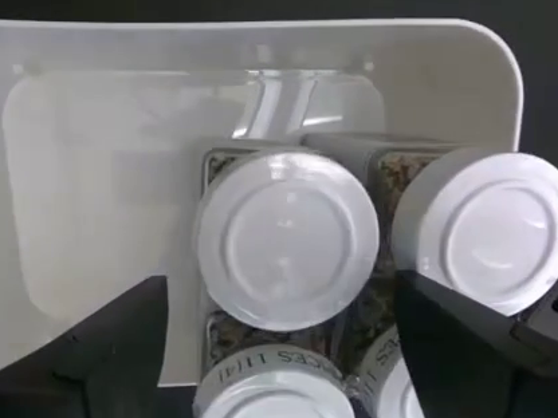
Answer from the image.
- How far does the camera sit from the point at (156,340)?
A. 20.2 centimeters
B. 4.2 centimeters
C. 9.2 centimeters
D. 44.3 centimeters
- C
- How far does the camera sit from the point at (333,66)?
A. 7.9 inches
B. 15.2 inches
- A
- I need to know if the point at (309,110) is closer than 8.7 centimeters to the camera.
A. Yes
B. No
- B
